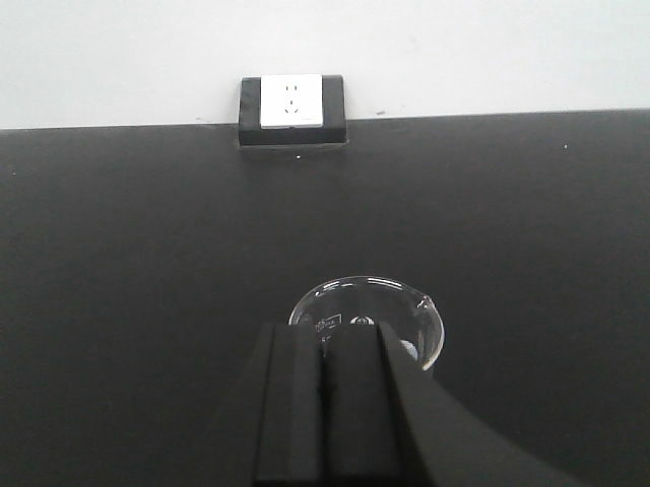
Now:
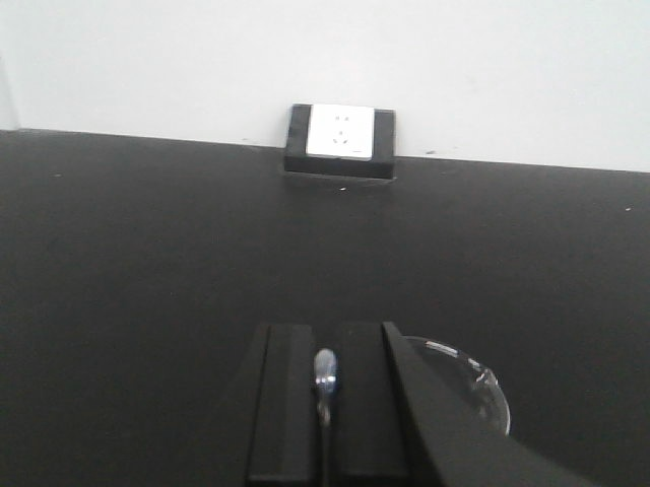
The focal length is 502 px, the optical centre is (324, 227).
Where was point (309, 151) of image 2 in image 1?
[262, 124]
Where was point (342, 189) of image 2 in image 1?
[298, 157]
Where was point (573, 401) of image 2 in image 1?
[517, 320]
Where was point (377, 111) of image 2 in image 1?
[324, 77]
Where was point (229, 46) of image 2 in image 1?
[170, 26]
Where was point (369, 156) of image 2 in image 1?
[320, 122]
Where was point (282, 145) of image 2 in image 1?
[236, 120]
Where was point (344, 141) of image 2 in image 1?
[295, 110]
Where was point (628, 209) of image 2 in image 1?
[564, 146]
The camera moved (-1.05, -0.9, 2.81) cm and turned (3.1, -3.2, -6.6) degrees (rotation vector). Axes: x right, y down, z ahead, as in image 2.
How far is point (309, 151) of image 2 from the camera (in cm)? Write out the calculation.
In image 1: (262, 124)
Lens distortion: small
Corrected for the turn = (262, 124) rotated by (-3.1, 3.2, 6.6) degrees = (301, 148)
Disparity in x = 301 - 309 = -8 px, too small to triangulate
Depth by eye ≈ 65.9 cm
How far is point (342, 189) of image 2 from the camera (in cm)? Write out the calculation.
In image 1: (298, 157)
Lens distortion: small
Corrected for the turn = (298, 157) rotated by (-3.1, 3.2, 6.6) degrees = (333, 184)
Disparity in x = 333 - 342 = -9 px, too small to triangulate
Depth by eye ≈ 62.8 cm
